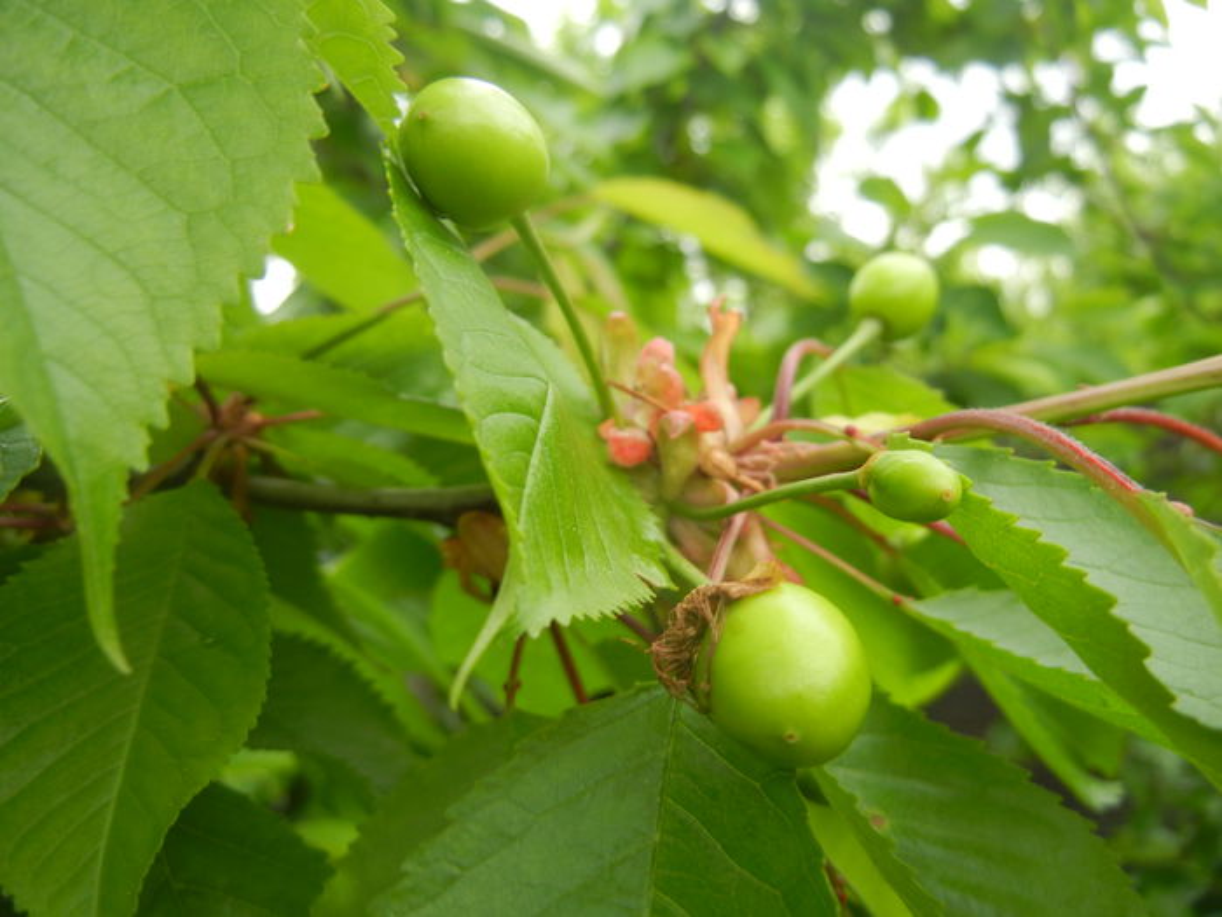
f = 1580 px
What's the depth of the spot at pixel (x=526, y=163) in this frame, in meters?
0.107 m
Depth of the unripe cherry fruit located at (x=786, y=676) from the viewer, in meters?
0.098 m
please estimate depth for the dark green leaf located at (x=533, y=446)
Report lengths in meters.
0.095 m
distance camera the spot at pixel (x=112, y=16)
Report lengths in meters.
0.092 m
